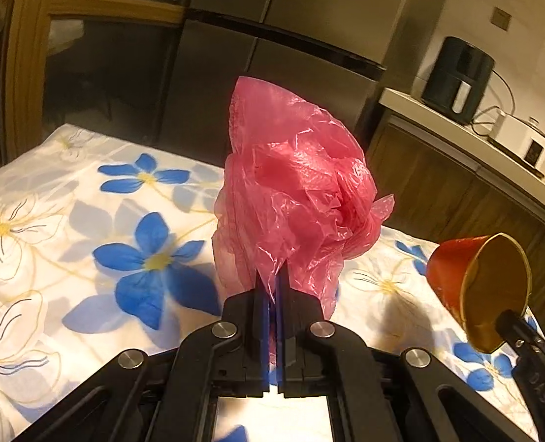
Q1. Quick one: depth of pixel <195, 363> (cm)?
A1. Approx. 6.8 centimeters.

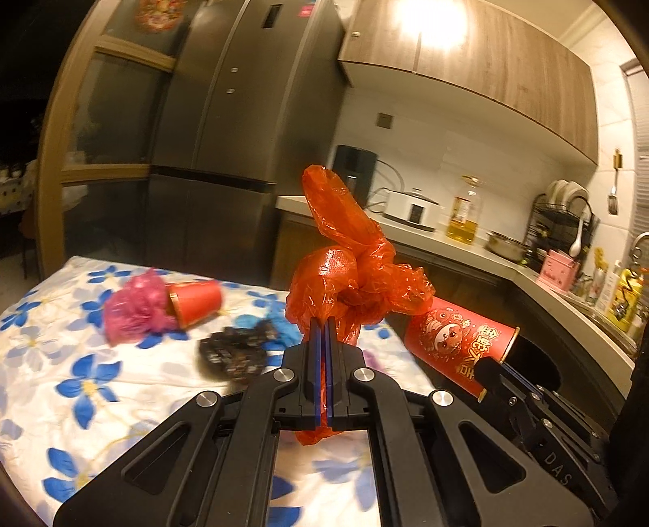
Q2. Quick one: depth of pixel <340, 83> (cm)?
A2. Approx. 111.4 centimeters.

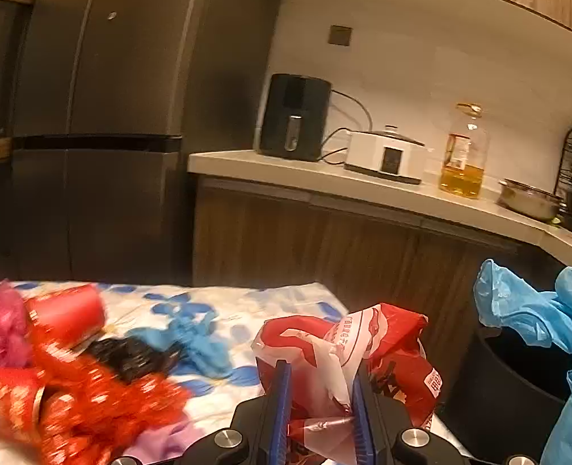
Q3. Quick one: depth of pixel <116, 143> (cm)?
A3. Approx. 83.7 centimeters.

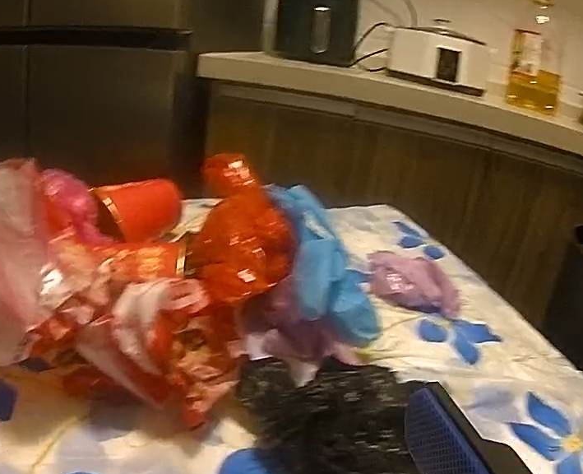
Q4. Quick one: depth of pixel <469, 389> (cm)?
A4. Approx. 34.2 centimeters.

